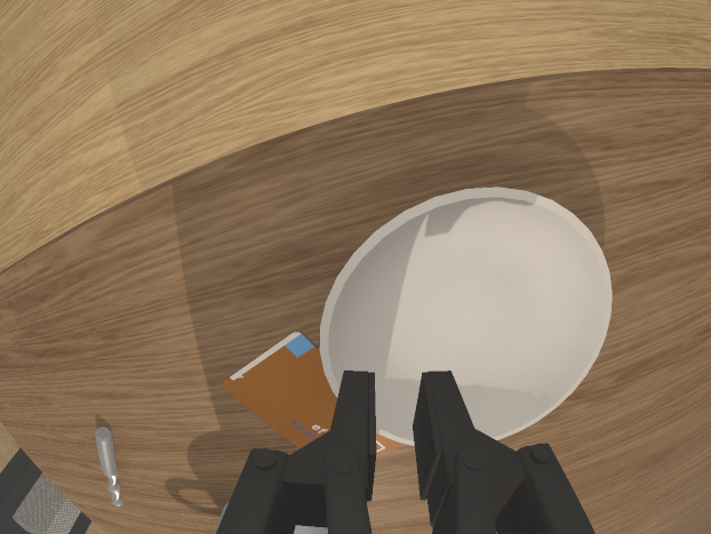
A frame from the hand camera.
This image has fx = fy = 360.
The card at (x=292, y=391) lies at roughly 158 millimetres from the camera.
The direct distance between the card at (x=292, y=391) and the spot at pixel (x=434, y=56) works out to 806 millimetres.
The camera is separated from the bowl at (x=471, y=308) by 135 millimetres.
